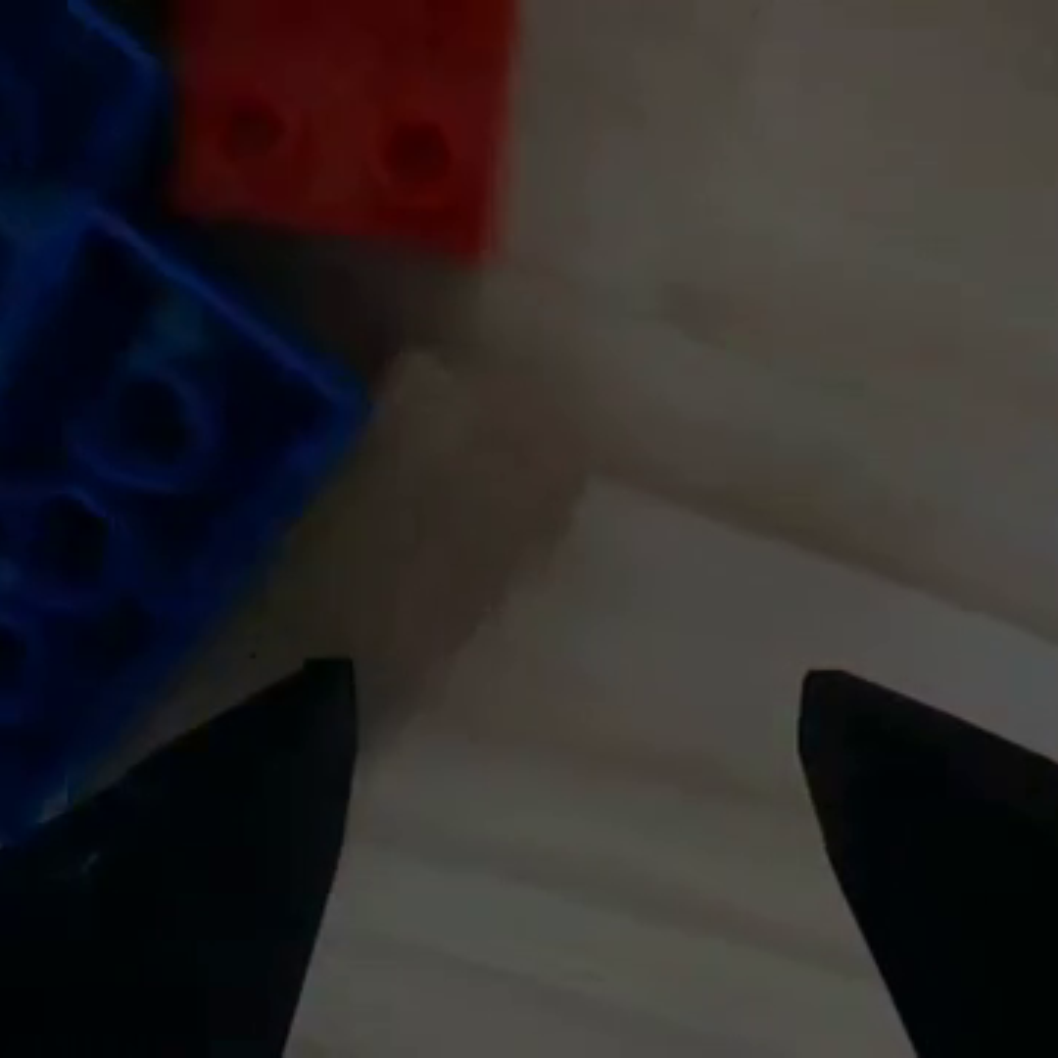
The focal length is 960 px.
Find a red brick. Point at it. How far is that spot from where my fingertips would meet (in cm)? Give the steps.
Where the fingertips would meet: pixel (592, 697), depth: about 10.9 cm
Red brick: pixel (351, 119), depth: about 9.0 cm
Ahead = object depth - fingertip depth = 9.0 - 10.9 = -1.9 cm
Right of the fingertips: about -2.5 cm
Down from the fingertips: about -5.8 cm
Total distance = sqrt(ahead^2 + right^2 + down^2) = sqrt((-1.9)^2 + (-2.5)^2 + (-5.8)^2) = 6.6 cm
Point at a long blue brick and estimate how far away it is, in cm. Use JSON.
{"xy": [54, 530], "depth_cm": 9.7}
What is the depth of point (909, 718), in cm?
8.9
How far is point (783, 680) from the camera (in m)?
0.12
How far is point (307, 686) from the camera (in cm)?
9.7
